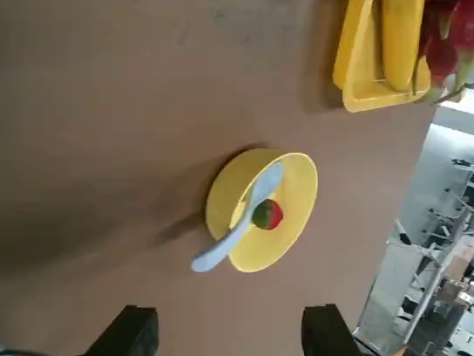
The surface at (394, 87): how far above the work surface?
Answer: About 1.1 in
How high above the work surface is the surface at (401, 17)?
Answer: About 1.4 in
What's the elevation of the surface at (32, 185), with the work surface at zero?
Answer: About 0.0 in
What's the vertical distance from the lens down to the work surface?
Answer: About 7.9 in
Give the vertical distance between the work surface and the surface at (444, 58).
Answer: About 2.7 in
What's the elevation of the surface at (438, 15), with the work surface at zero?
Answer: About 1.9 in
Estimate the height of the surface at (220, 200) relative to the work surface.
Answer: About 0.9 in
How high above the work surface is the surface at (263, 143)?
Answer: About 0.0 in
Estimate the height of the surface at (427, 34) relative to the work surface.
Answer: About 1.6 in
